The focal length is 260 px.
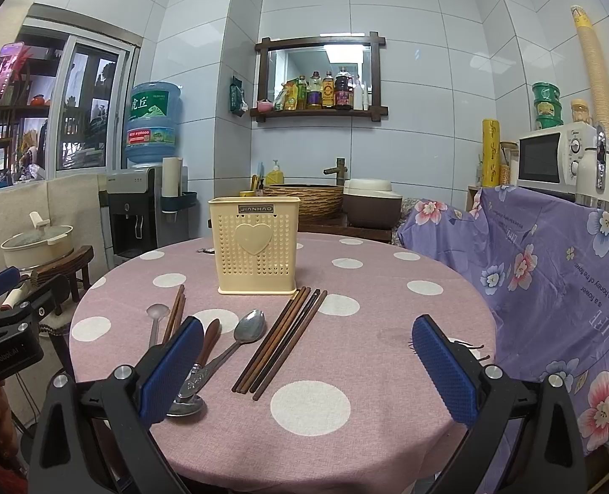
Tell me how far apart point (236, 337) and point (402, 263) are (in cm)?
43.2

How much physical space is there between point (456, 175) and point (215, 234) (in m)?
1.372

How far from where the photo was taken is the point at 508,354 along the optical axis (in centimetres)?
57.1

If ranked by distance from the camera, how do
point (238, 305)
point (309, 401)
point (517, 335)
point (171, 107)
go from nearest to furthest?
point (309, 401) < point (238, 305) < point (517, 335) < point (171, 107)

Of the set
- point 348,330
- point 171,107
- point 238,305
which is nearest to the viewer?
point 348,330

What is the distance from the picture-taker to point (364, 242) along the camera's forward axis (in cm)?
76.4

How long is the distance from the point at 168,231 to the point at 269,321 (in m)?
0.945

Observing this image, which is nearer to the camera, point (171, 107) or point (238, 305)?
point (238, 305)

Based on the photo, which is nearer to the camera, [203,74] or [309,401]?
[309,401]

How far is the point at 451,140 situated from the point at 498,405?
153.2 cm

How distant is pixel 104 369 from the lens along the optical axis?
20.3cm

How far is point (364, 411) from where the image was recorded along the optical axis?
194 mm

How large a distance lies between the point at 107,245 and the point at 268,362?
1.222 m

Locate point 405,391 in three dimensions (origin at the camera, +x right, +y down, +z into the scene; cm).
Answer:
(9.8, 14.3, 21.3)

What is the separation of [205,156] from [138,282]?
2.807 ft

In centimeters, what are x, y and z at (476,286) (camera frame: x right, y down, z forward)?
(63.6, 14.8, 80.2)

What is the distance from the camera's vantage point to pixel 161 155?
1013 mm

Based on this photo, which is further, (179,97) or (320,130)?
(320,130)

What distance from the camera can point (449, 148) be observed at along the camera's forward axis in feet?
3.994

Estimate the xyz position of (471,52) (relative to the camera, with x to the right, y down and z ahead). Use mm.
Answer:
(1017, -1189, 987)

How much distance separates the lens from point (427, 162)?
1272 millimetres

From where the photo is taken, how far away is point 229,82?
3.611ft

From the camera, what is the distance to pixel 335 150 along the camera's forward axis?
1.371 metres
